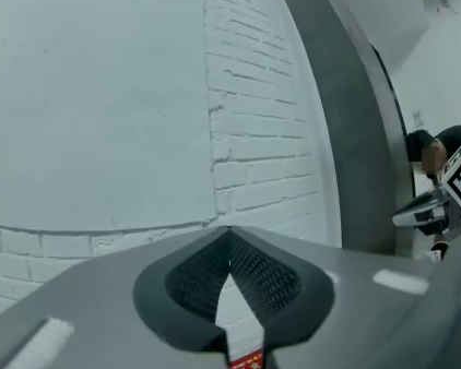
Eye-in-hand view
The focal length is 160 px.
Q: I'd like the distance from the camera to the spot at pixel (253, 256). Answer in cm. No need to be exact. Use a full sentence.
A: The spot at pixel (253, 256) appears at a camera distance of 9 cm.
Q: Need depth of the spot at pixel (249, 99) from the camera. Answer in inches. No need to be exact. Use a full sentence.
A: Seen from the camera, the spot at pixel (249, 99) lies at a depth of 17 in.
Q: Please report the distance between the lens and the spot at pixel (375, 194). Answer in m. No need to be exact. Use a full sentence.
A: The distance between the lens and the spot at pixel (375, 194) is 0.48 m.
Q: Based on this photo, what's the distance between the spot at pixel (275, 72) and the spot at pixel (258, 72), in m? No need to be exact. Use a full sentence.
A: The direct distance between the spot at pixel (275, 72) and the spot at pixel (258, 72) works out to 0.08 m.
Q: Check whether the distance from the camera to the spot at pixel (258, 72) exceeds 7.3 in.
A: Yes
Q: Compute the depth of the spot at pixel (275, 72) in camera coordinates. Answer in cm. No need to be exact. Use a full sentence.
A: From where the picture was taken, the spot at pixel (275, 72) is about 49 cm away.
